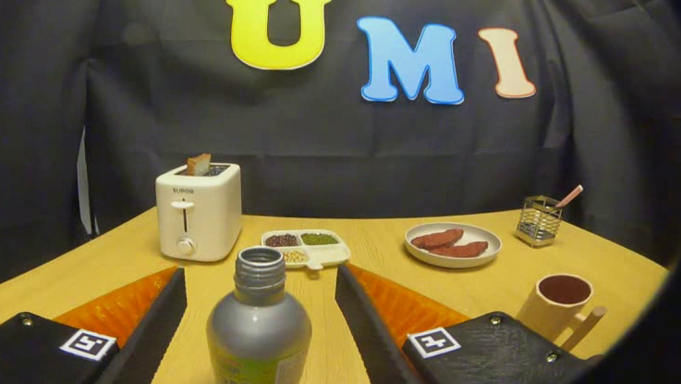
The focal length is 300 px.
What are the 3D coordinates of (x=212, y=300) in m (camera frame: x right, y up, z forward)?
(-0.155, -0.169, 0.349)

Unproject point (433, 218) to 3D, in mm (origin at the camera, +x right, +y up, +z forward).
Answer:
(241, -82, 749)

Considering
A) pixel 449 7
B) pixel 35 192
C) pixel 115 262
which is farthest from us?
pixel 449 7

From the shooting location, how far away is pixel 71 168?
57.8 centimetres

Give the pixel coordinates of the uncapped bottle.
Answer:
(258,344)

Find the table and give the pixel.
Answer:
[476,288]

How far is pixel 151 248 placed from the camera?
0.444m

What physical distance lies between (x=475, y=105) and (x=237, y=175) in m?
0.736

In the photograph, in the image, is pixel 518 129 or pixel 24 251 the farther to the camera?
pixel 518 129

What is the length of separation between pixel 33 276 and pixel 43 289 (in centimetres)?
5.0

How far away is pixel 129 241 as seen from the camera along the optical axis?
1.470 ft

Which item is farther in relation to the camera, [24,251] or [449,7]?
[449,7]

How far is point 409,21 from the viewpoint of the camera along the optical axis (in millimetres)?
765

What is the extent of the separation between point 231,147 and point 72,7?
2.297 ft

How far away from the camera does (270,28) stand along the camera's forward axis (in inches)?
27.28

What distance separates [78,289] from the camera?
276 mm

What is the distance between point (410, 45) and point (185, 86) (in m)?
0.658

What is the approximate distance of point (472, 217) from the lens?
28.82 inches

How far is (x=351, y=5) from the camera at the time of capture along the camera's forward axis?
0.727m
